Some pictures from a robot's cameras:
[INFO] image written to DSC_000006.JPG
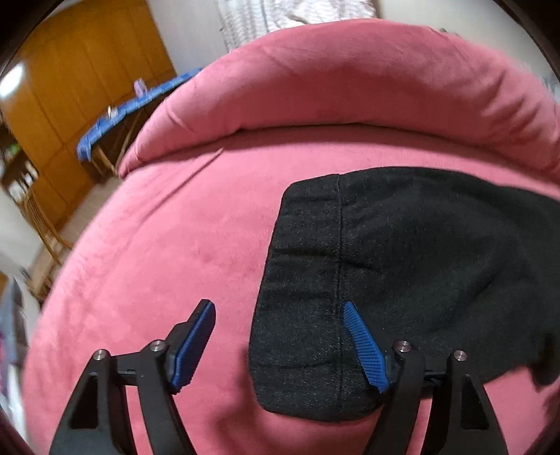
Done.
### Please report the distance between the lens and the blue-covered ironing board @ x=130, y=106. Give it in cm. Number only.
165.4

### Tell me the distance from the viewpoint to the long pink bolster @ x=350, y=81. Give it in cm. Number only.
22.4

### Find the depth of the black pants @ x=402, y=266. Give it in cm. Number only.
12.7

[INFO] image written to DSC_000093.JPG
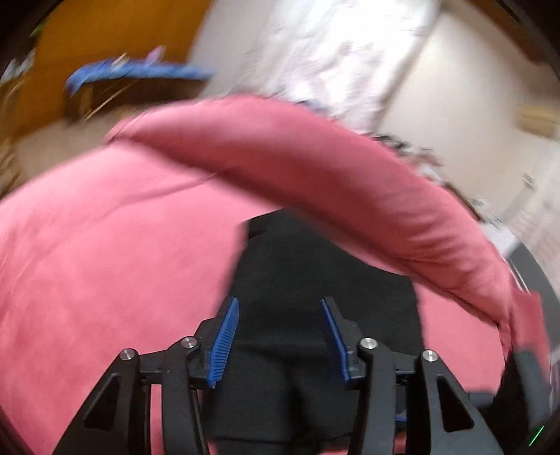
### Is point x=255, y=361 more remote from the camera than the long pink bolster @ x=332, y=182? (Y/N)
N

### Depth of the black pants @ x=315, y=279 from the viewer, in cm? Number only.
21.2

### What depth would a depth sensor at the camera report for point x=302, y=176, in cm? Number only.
39.5

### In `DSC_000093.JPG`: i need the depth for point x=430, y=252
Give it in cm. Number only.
42.5

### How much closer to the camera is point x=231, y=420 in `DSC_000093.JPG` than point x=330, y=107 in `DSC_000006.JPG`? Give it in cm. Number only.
14.9

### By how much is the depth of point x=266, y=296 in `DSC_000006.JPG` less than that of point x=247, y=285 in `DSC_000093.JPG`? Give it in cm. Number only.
5.7

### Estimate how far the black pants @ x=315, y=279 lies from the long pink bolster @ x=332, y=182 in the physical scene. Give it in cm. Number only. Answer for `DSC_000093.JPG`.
24.1

